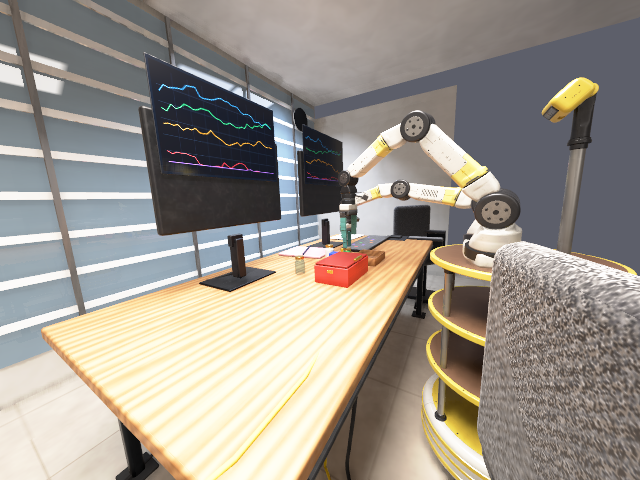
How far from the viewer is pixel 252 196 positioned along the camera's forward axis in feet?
4.175

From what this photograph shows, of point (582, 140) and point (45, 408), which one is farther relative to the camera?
point (45, 408)

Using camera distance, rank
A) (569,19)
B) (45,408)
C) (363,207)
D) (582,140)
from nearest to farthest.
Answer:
(582,140), (45,408), (569,19), (363,207)

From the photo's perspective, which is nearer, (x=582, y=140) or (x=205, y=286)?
(x=582, y=140)

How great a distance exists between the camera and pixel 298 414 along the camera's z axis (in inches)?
17.48

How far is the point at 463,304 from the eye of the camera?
1013 millimetres

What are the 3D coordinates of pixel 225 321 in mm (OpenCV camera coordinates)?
(-327, 282, 803)

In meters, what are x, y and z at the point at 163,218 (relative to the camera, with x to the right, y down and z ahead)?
(-0.603, -0.083, 0.894)

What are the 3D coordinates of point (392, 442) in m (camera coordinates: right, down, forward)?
(0.343, 0.959, 1.099)

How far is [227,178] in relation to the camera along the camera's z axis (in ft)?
3.684

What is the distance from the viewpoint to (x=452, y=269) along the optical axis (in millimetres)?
830

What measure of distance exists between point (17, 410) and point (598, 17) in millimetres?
5361

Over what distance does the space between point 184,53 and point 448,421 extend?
3184 millimetres

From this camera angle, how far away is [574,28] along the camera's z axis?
2.283 m

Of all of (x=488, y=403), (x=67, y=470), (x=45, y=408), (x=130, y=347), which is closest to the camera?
(x=488, y=403)

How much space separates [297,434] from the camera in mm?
406

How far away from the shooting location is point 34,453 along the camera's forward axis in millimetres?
1105

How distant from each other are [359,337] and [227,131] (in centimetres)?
106.7

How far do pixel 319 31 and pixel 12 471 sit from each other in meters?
3.507

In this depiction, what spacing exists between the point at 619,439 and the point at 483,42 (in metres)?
3.494

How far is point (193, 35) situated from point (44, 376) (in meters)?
2.927

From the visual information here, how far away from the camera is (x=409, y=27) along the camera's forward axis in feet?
7.195

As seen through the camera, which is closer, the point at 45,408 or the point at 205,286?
the point at 205,286
